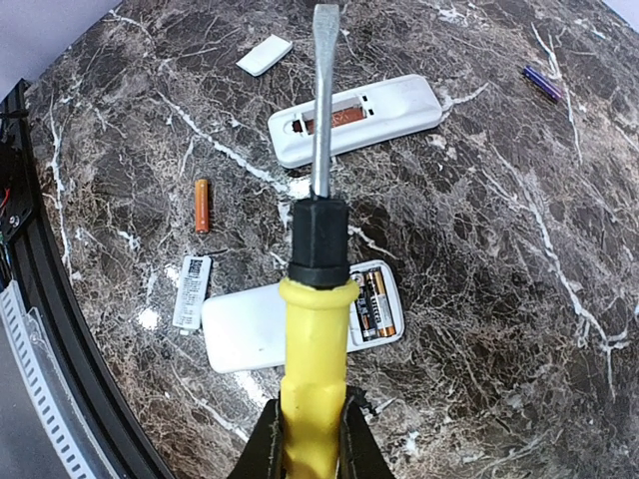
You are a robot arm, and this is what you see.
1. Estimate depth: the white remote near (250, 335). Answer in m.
It's about 0.215 meters away.
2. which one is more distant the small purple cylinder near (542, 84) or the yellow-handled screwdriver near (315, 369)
The small purple cylinder is deeper.
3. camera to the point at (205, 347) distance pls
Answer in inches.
Roughly 9.3 inches.
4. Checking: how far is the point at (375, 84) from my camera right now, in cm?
Maybe 24.8 centimeters.
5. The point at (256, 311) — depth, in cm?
Estimated at 21.8 centimeters.
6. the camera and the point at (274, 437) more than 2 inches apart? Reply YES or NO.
YES.
